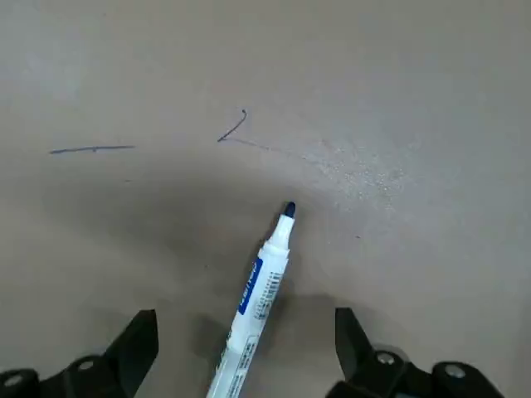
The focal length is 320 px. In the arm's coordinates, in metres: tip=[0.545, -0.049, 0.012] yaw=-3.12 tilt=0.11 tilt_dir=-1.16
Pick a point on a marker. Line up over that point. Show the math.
Marker: pixel (256, 289)
Where the gripper would land: (248, 312)
Gap right in the image ≈ 0.004 m
Gap up in the image ≈ 0.012 m
Image right, in the arm's axes = (cos(yaw), sin(yaw)) = (cos(-3.12), sin(-3.12)) = (-1.000, -0.022)
Image up, in the arm's axes = (-sin(yaw), cos(yaw)) = (0.022, -1.000)
Move = gap right * image right + gap up * image up = 0.004 * (-1.000, -0.022) + 0.012 * (0.022, -1.000) = (-0.004, -0.012) m
Target = tip + move = (0.545, -0.049) + (-0.004, -0.012) = (0.541, -0.061) m
Distance to move = sqrt((-0.004)^2 + (-0.012)^2) = 0.013 m
Already lined up (within 0.02 m)? 0.013 < 0.02, so yes
